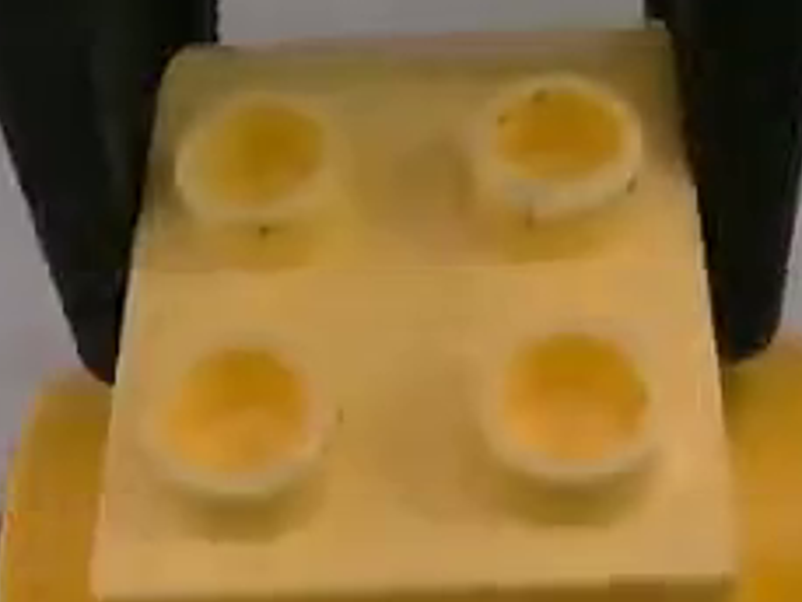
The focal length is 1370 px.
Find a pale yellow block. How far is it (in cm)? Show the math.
Pixel: (358, 565)
Edge pixels: (118, 382), (716, 365)
Apparent size = sqrt((716 - 118)^2 + (382 - 365)^2) = 598 px
Real size: about 3.1 cm
Distance from the camera = focal length * real size / apparent size = 1370 * 3.1 / 598 = 7.1 cm
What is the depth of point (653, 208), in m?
0.076
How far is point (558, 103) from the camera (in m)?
0.077
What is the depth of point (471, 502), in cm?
6.7
